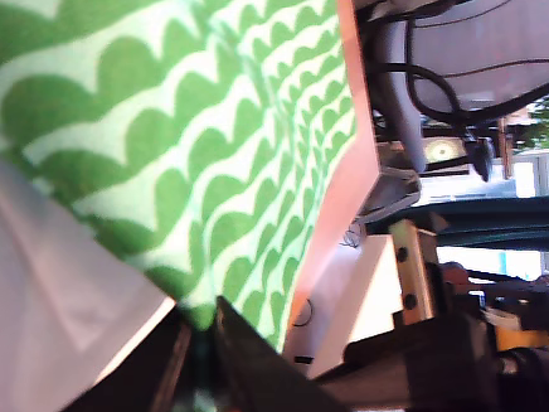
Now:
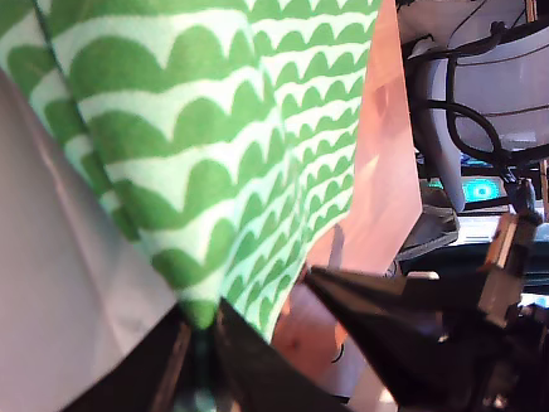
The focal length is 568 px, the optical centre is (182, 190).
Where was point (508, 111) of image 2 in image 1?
[466, 71]
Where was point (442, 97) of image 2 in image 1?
[401, 60]
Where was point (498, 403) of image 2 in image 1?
hidden
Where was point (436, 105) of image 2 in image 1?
[395, 68]
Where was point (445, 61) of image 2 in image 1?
[403, 23]
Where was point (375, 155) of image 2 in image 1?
hidden
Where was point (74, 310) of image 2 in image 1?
[16, 305]
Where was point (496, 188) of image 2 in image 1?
[456, 148]
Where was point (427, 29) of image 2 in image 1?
out of view
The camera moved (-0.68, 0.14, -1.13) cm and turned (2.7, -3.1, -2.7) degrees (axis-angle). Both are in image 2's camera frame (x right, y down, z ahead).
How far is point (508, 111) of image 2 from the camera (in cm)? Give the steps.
Match in image 1: (466, 71)
Lens distortion: small
Without the rotation = (466, 71) rotated by (-2.7, 3.1, 2.7) degrees = (508, 110)
Shift in y = 110 - 111 = -1 px, too small to triangulate
Estimated depth ≈ 193.8 cm
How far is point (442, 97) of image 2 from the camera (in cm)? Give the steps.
Match in image 1: (401, 60)
Lens distortion: small
Without the rotation = (401, 60) rotated by (-2.7, 3.1, 2.7) degrees = (440, 97)
Shift in x = 440 - 442 = -2 px, too small to triangulate
Estimated depth ≈ 192.6 cm
